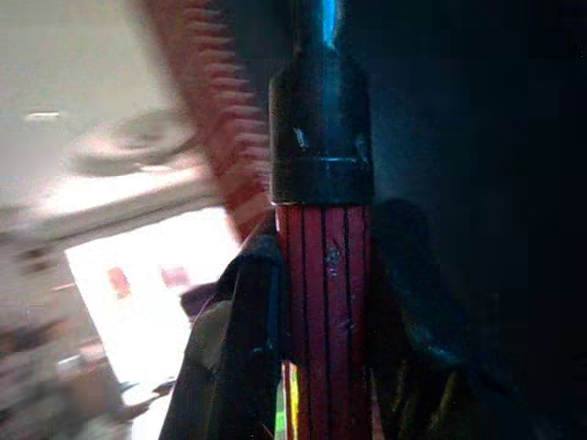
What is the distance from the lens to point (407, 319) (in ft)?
0.201

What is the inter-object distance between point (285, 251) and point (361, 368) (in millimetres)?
30

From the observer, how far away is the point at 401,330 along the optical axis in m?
0.062

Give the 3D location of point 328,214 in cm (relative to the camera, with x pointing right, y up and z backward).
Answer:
(0.6, 0.1, -7.4)

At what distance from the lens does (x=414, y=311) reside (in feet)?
0.204

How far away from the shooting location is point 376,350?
0.239ft

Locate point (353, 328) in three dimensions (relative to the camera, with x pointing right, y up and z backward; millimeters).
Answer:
(12, -23, -77)

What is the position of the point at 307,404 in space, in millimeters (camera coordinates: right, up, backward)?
(2, -41, -83)

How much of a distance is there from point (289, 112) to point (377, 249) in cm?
3.3

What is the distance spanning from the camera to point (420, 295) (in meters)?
0.065

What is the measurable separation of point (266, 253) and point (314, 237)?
10mm

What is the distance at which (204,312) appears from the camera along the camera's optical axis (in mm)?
74

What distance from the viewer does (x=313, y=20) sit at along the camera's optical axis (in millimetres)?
73

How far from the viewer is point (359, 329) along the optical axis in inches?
3.09

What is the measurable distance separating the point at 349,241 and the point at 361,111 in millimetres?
26

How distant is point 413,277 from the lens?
70 millimetres

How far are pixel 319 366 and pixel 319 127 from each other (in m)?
0.049

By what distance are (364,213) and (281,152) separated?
0.021 m
